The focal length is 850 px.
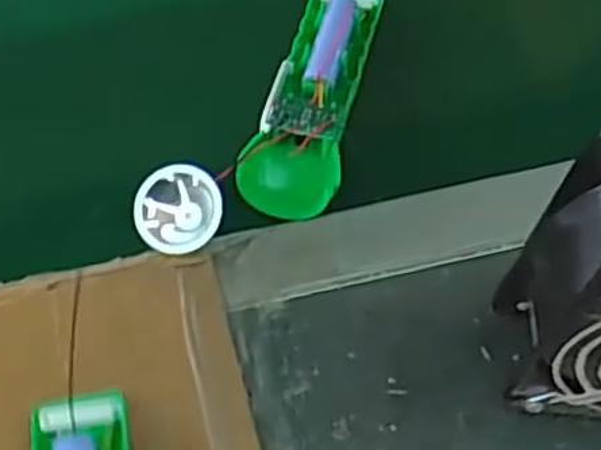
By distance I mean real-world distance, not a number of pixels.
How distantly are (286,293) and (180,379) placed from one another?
0.222 feet

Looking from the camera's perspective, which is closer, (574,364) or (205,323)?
(574,364)

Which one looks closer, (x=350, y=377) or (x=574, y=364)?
(x=574, y=364)

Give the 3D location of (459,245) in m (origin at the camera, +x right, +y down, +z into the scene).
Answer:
(0.076, 0.010, 0.430)

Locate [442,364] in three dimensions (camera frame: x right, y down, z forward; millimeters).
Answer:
(64, 65, 404)

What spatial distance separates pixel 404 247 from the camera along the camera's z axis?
0.427 metres

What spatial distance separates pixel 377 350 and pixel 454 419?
46 millimetres

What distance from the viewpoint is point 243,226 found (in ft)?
1.424

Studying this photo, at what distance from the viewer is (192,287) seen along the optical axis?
0.405 m

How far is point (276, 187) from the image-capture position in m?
0.435

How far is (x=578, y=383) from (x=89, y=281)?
0.224m

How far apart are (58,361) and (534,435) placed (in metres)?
0.218

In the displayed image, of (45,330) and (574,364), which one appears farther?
(45,330)

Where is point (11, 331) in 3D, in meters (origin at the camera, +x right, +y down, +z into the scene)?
(-0.141, 0.052, 0.399)

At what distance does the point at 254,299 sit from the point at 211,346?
34 mm

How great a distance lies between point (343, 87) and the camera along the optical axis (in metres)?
0.456

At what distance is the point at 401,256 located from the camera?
1.397ft

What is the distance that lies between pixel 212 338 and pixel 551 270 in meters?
0.149

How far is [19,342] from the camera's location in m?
0.397

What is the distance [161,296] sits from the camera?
40.4 cm

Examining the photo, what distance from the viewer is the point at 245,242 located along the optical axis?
0.429m
